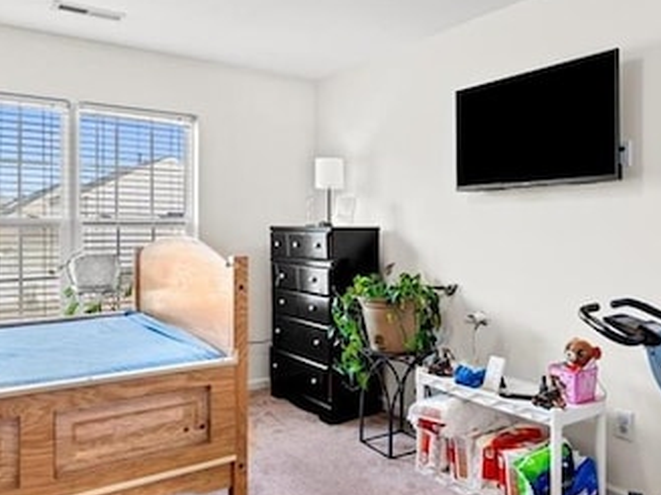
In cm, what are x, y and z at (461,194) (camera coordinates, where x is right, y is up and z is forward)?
(76, 30, 338)

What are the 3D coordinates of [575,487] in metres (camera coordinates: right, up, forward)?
(1.02, -0.99, 2.42)

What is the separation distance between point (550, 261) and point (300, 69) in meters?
2.47

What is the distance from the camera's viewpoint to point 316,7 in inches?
124

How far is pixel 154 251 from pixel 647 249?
2.37 m

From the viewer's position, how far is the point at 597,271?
265 cm

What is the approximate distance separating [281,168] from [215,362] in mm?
2625

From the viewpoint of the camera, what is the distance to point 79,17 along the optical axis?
341 cm

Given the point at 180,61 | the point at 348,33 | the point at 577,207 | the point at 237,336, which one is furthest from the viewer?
the point at 180,61

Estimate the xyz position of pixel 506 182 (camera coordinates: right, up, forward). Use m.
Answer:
(0.90, 0.33, 2.96)

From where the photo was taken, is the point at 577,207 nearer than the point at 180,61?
Yes

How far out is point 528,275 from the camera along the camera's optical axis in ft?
9.77

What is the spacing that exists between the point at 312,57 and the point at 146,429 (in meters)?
2.82

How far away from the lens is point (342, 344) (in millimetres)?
3688

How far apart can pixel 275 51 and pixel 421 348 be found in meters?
2.17

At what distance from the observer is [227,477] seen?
226 cm

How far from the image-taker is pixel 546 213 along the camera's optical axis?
288 cm

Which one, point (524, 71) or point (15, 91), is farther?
point (15, 91)

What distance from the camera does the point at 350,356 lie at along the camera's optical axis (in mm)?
3435

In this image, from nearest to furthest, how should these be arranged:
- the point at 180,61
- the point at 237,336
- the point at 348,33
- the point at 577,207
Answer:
the point at 237,336
the point at 577,207
the point at 348,33
the point at 180,61

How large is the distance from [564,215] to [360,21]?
1.57 meters

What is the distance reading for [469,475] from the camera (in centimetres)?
277

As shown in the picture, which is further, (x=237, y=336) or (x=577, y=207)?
(x=577, y=207)
